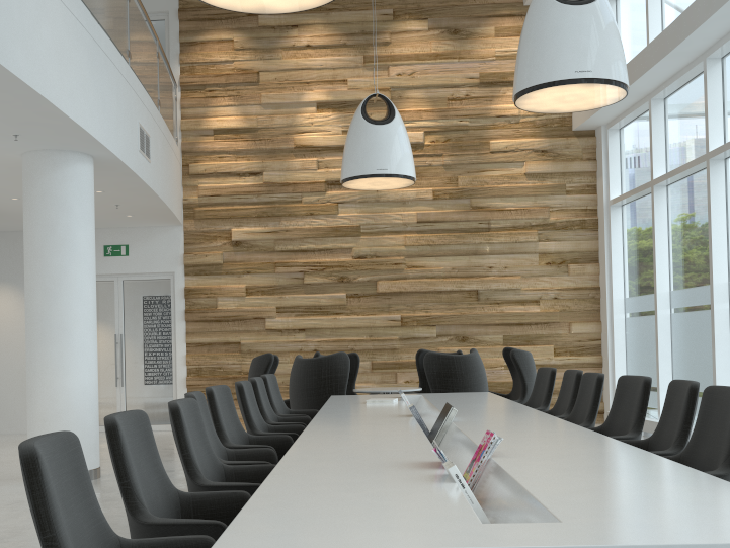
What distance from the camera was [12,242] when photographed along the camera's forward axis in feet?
44.8

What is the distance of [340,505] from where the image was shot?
253cm

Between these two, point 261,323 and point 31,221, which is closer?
point 31,221

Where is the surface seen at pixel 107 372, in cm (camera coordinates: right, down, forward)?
(-392, 150, 1354)

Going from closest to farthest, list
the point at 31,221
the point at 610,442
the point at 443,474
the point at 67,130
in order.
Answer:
the point at 443,474, the point at 610,442, the point at 67,130, the point at 31,221

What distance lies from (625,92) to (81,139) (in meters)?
4.61

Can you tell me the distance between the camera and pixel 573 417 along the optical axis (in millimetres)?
6533

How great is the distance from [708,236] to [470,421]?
6118 millimetres

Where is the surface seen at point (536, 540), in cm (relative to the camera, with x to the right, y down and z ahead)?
(39, 61, 203)

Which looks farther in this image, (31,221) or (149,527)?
(31,221)

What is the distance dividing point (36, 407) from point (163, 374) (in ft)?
17.4

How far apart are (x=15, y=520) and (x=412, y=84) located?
9.11 metres

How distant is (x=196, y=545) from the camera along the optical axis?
2675 mm

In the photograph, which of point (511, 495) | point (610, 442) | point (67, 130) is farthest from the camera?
point (67, 130)

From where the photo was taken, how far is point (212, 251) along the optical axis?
1350 cm

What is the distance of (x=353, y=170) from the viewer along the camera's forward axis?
403 inches

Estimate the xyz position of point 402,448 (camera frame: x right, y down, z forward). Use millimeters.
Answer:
(167, 773, 3953)

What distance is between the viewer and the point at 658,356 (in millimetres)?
11266

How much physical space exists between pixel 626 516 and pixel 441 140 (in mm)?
11486

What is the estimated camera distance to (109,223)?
518 inches

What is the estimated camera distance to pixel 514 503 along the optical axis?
2.80 metres

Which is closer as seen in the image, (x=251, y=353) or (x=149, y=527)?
(x=149, y=527)

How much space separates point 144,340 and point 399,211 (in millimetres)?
4330
